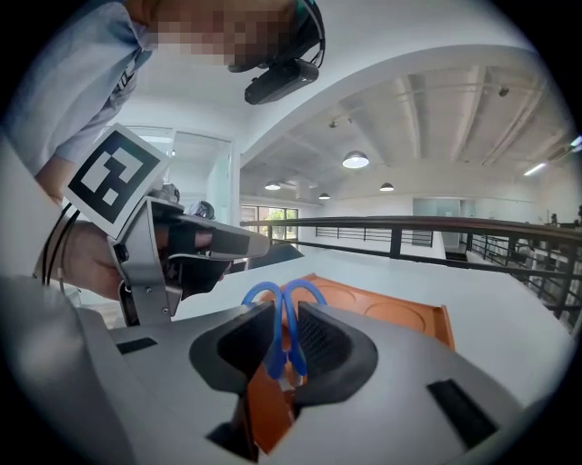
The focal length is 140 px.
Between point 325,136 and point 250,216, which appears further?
point 250,216

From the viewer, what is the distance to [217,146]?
184.9 cm

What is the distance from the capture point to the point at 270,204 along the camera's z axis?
19.822 ft

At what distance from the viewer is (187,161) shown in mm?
1600

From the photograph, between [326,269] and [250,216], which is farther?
[250,216]

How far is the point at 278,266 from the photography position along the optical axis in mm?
571

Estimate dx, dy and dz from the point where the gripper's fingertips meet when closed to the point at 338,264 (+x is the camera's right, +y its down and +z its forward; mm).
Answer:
(236, 89, 502)

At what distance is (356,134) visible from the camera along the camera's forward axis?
3.23 meters

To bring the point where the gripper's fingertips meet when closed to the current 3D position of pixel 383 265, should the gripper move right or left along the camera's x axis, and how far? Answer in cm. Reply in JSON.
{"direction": "right", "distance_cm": 45.6}

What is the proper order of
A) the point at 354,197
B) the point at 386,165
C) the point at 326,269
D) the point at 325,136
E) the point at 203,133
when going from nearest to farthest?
the point at 326,269, the point at 203,133, the point at 325,136, the point at 386,165, the point at 354,197

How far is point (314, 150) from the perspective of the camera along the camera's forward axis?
411.1 cm

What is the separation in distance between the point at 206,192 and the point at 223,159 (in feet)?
2.00

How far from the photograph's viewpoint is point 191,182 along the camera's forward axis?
67.31 inches

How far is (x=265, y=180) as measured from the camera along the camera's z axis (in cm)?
524.7

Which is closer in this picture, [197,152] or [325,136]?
[197,152]

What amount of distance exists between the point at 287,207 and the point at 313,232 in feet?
7.42

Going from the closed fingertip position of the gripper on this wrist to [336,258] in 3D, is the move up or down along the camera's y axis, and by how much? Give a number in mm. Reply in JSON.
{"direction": "down", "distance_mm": 75}

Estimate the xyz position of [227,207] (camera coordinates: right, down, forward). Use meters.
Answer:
(-1.014, -0.441, 2.124)

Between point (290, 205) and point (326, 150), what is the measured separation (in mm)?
3144

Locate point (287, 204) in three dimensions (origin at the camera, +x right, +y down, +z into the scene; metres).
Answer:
(-0.076, -1.416, 6.476)

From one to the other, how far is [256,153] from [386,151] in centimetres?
467.5

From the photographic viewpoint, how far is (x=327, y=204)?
737.7 centimetres

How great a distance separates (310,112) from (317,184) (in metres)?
4.70

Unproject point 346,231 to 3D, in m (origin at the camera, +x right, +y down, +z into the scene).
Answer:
(2.996, -0.160, 6.816)

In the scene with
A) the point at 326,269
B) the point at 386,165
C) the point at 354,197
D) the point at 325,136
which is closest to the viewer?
the point at 326,269

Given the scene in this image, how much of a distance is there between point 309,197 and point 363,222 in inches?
187.04

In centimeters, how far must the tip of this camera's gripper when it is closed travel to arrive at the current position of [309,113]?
173.9
